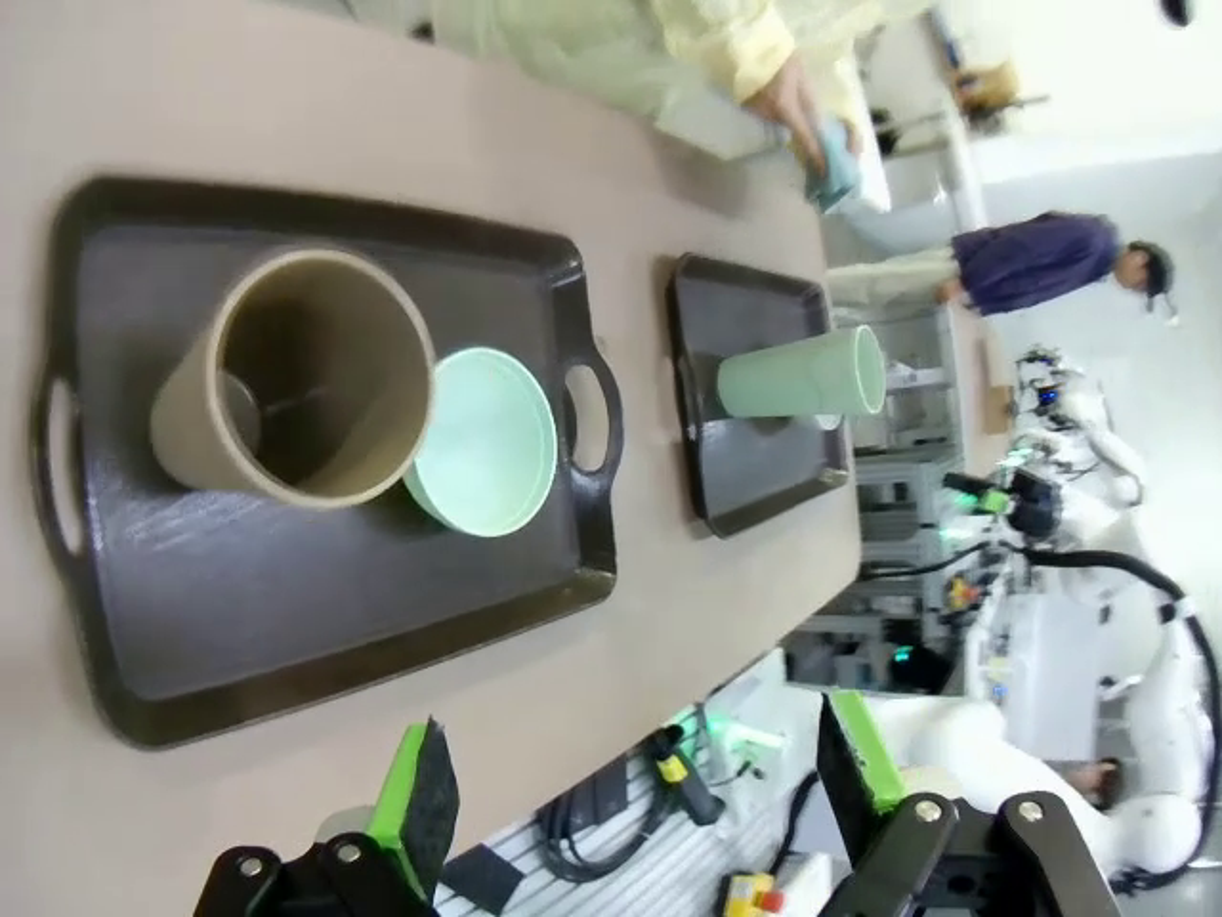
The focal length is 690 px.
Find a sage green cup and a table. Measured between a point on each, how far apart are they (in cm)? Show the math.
Sage green cup: pixel (802, 373), depth ≈ 65.2 cm
Table: pixel (289, 98), depth ≈ 35.8 cm
Gap across the image ≈ 41.1 cm
Depth gap = 65.2 - 35.8 = 29.4 cm
Straight-line distance = sqrt(gap across the image^2 + depth gap^2) = sqrt(41.1^2 + 29.4^2) = 50.5 cm
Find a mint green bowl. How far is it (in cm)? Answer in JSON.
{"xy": [487, 446], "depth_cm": 41.7}
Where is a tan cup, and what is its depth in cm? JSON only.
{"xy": [308, 373], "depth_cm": 30.0}
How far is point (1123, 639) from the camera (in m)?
3.387
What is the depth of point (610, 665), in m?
0.574
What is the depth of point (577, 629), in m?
0.544
